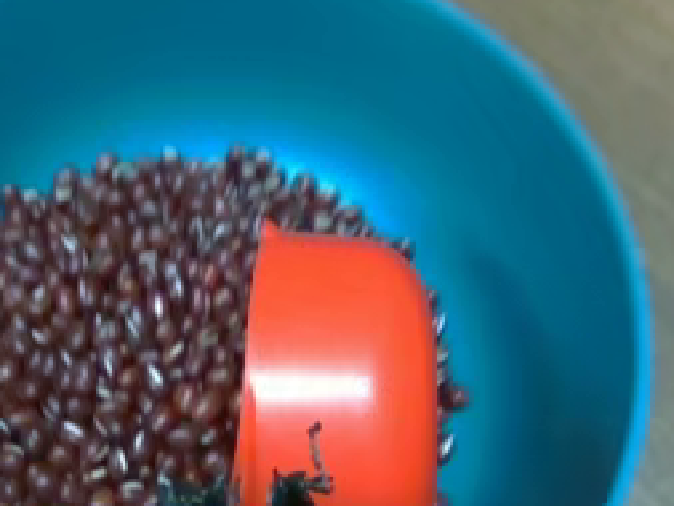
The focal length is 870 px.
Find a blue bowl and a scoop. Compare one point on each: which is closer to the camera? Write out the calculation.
Blue bowl: at (198, 43), depth ≈ 21.8 cm
Scoop: at (339, 352), depth ≈ 12.3 cm
Compare the depths: 12.3 < 21.8
Answer: scoop
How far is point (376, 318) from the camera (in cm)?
12.7
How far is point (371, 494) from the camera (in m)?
0.12
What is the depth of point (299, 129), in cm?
23.2
